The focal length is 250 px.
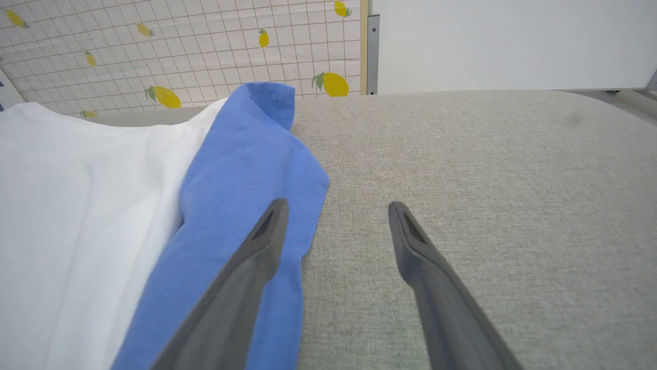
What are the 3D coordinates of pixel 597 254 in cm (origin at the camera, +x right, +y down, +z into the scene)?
(15.2, 4.0, 13.7)

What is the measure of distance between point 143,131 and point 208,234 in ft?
0.749

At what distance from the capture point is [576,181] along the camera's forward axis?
7.21 inches

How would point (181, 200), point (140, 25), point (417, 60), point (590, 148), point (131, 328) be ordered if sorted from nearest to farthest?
point (131, 328) < point (181, 200) < point (590, 148) < point (140, 25) < point (417, 60)

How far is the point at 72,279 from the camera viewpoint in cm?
13.8

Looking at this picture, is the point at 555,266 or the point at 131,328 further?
the point at 555,266

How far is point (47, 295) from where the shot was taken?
0.139m

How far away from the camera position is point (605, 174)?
188 mm

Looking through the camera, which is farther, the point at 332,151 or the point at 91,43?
the point at 91,43

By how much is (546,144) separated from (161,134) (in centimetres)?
37.9

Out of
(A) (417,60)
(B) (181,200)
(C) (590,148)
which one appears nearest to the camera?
(B) (181,200)

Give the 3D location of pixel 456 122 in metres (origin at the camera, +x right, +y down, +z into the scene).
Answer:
(0.131, -0.063, 0.259)

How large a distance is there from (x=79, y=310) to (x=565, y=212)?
0.284m

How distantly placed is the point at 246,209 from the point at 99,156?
21.6 centimetres

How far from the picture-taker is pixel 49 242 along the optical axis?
16.8cm

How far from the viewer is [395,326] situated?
4.65 inches

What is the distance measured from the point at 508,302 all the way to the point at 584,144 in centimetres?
19.8

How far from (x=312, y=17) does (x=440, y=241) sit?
2.452 ft

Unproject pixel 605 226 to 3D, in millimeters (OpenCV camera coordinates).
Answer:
(172, 26, 151)

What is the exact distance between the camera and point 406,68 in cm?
92.3

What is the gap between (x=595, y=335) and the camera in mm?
107

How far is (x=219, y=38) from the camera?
2.428 ft
